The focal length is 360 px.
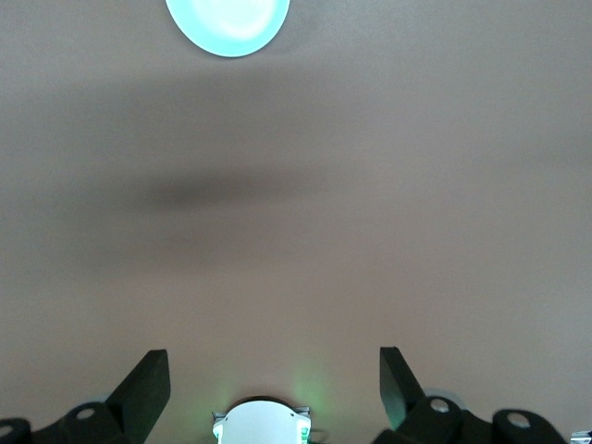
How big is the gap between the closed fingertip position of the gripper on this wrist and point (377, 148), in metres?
0.34

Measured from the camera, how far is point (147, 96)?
415 millimetres

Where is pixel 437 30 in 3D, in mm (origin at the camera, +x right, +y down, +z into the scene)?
(154, -212, 390)

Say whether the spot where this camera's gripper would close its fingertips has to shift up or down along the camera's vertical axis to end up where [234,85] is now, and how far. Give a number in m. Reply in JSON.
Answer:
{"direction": "up", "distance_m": 0.219}

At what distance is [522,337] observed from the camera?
60.7 centimetres

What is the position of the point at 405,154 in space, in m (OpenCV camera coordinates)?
(0.136, -0.088, 0.454)

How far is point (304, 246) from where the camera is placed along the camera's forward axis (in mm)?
514

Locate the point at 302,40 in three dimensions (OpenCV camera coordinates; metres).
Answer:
(0.004, -0.202, 0.392)

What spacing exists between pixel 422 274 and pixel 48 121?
53.9 cm

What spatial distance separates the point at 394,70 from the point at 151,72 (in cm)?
27.7

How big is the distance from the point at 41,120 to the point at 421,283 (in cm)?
55.6

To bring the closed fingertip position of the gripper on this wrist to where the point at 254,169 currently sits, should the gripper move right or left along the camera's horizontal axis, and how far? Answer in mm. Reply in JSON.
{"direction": "left", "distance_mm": 45}

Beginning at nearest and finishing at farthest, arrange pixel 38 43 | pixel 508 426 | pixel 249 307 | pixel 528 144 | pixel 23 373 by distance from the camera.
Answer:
pixel 508 426
pixel 38 43
pixel 528 144
pixel 249 307
pixel 23 373

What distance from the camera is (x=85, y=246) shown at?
0.50 m

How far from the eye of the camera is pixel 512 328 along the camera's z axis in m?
0.60

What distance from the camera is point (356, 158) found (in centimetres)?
45.5

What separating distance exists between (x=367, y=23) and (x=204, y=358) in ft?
1.82

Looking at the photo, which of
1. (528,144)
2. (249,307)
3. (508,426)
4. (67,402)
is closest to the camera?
(508,426)

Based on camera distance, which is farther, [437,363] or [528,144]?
[437,363]

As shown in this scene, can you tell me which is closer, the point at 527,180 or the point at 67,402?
the point at 527,180

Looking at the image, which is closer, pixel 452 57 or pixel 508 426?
pixel 508 426

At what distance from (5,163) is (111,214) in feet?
0.45

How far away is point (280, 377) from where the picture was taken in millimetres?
640

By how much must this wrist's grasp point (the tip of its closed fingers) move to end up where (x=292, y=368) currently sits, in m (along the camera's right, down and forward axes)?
(0.001, 0.196, 0.465)

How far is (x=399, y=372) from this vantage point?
0.406 ft

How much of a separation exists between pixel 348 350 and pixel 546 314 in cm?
33.2

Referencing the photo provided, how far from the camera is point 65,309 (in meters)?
0.56
